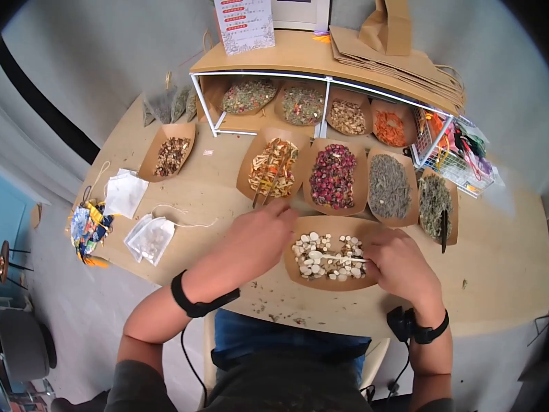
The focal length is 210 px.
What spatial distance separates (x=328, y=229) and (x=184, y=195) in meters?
0.300

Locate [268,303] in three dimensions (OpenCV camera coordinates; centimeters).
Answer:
(-0.9, 16.3, 33.0)

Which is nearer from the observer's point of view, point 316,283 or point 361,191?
point 316,283

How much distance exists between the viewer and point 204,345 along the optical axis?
0.485 metres

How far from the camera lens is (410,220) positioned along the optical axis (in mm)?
354

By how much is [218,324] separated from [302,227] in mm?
332

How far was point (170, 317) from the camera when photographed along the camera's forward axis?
22.9 cm

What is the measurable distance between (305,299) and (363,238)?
152 millimetres

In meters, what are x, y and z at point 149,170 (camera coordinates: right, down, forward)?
(-0.305, -0.092, 0.452)

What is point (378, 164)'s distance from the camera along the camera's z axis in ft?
1.344

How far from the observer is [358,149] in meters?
0.445

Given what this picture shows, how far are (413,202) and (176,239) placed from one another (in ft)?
1.601

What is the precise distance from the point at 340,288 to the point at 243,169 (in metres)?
0.283

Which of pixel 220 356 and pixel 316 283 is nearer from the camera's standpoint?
pixel 316 283

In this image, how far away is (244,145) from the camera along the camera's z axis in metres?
0.472

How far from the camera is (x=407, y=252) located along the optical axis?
23.9cm

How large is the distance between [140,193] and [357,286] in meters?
0.502

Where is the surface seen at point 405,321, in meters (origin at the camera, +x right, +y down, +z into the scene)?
(0.207, 0.173, 0.246)

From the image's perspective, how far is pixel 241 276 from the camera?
238mm

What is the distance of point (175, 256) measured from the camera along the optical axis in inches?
14.57
